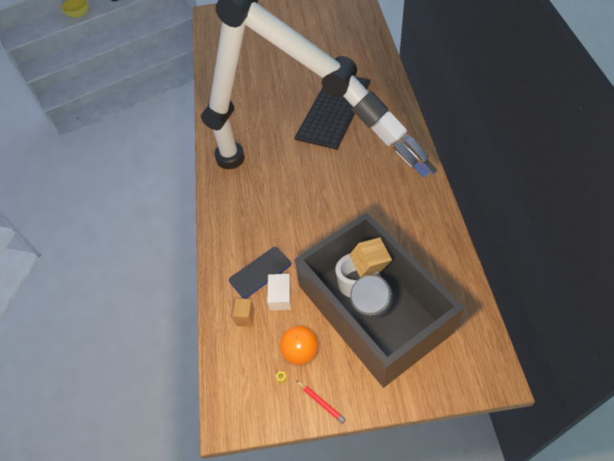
The phone at 259,272 is how far from the camera? In meters, please. Digits only.
1.23
0.5 m — is the marker at 322,402 closer than that to the camera? Answer yes or no.
No
How far does the block at 243,312 lie from the point of view of this shot? In meters, please. Digits only.
1.12
Give the depth of point 52,222 relative to the camera. In meters, please. Digits only.
2.38
For this photo, is point 226,130 or point 323,91 closer to the camera?
point 226,130
How far is point 226,130 to the phone at 259,272? In meters, please. Digits only.
0.39
